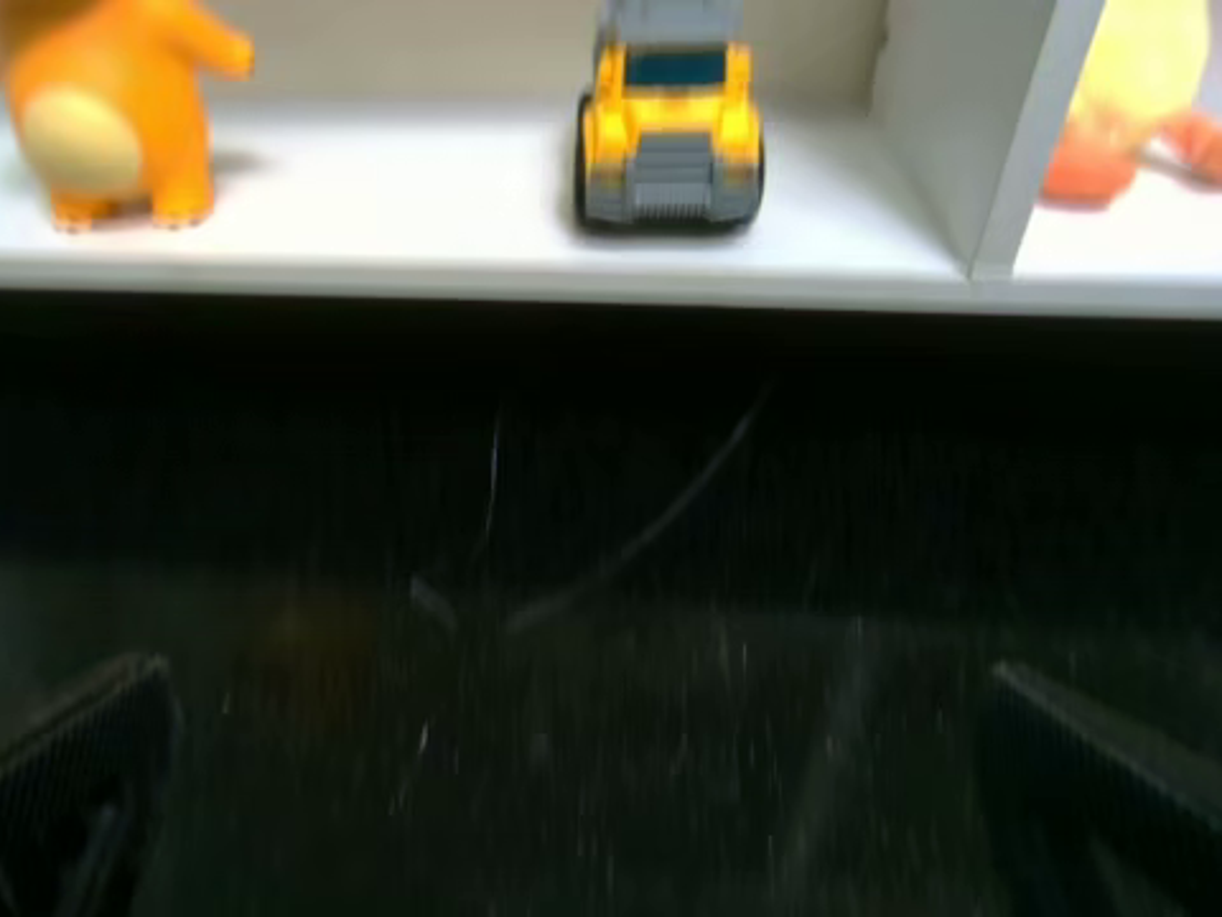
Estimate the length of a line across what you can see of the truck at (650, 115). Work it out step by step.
Physical size: about 5.7 cm
Opposite edges: (579, 115), (759, 115)
Size in the image = 759 - 579 = 180 px
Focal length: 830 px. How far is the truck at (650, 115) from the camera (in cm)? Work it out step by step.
Depth = focal length * physical size / size in the image = 830 * 5.7 / 180 = 26.3 cm
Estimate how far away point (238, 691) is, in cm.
26.2
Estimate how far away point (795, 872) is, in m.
0.211
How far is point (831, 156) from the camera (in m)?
0.342
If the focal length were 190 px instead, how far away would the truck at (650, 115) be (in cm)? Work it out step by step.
Depth = focal length * physical size / size in the image = 190 * 5.7 / 180 = 6.0 cm
